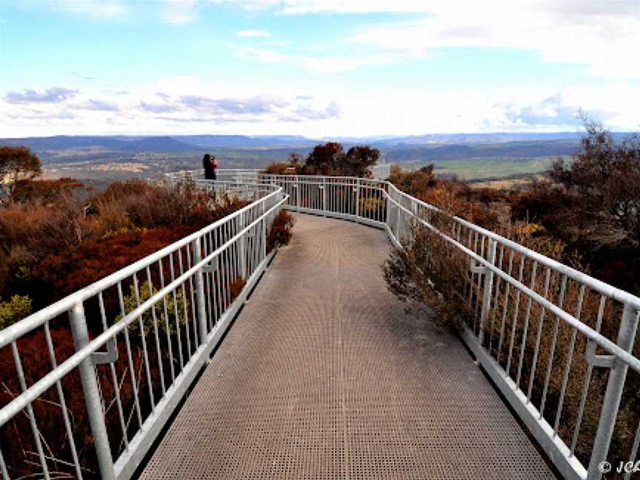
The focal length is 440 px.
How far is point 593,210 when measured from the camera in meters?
12.4

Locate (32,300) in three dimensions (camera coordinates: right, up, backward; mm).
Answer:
(-4355, -914, -6734)

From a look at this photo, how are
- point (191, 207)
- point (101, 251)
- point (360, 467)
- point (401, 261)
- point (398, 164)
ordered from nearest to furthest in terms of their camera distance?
point (360, 467) → point (401, 261) → point (101, 251) → point (191, 207) → point (398, 164)

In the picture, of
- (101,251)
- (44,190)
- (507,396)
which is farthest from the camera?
(44,190)

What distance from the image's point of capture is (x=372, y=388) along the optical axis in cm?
368

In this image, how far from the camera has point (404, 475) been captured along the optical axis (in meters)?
2.71

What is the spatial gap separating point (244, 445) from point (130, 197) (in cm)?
942

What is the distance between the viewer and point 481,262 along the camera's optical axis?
13.1ft

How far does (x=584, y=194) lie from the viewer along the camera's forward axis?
13.5 m

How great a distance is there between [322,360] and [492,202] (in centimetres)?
2111

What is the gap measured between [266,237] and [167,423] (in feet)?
16.7

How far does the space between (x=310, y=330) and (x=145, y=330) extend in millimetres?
1785

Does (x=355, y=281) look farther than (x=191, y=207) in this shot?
No

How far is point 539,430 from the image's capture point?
9.66ft

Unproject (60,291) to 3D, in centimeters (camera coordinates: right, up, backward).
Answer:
(-366, -73, -627)

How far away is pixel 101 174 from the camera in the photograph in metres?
67.0

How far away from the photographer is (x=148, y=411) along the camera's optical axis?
3.54 metres

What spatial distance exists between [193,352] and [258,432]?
1537 millimetres

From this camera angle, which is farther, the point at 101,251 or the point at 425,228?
the point at 101,251

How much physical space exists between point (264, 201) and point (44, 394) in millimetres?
4539

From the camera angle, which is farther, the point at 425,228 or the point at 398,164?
the point at 398,164

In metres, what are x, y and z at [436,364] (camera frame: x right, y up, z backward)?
(1.08, -1.15, -4.12)

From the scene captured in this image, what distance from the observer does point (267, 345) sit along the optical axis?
14.7ft
